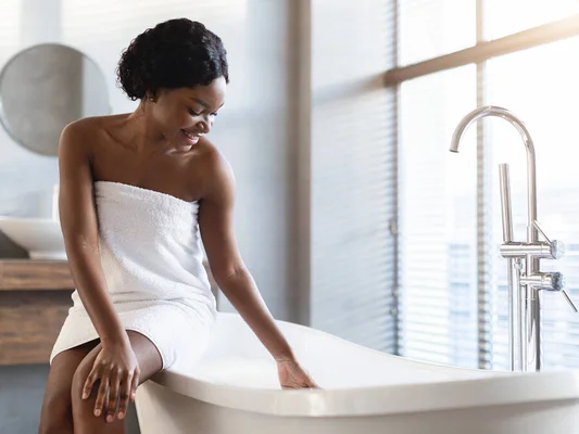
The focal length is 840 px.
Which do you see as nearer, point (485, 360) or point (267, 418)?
point (267, 418)

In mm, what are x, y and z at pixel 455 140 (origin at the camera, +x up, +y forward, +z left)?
(189, 2078, -410)

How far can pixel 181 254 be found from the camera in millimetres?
2125

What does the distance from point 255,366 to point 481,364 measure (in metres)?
1.20

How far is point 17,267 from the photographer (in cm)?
291

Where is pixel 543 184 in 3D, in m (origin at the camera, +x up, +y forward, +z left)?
(0.12, 3.04, -0.92)

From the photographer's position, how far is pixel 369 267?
393cm

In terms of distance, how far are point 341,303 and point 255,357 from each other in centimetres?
136

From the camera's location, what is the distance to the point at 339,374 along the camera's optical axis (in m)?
2.41

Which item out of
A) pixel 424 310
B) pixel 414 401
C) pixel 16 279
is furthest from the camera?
pixel 424 310

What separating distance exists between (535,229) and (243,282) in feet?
2.44

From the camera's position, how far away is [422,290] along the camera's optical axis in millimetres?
3763

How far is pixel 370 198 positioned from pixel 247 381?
5.53 ft

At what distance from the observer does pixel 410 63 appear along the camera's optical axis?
12.8 ft

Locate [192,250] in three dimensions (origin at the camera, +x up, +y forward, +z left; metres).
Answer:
(-0.09, 2.16, 0.25)

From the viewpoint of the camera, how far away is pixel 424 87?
12.4 feet

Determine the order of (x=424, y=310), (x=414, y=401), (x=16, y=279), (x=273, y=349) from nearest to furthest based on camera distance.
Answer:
1. (x=414, y=401)
2. (x=273, y=349)
3. (x=16, y=279)
4. (x=424, y=310)

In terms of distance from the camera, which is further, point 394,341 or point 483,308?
point 394,341

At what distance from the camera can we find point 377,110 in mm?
3968

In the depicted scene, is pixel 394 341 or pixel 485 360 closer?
pixel 485 360

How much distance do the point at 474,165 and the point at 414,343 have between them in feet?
2.96

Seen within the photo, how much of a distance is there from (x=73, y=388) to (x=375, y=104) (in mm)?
2517

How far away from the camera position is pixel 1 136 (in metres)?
3.33
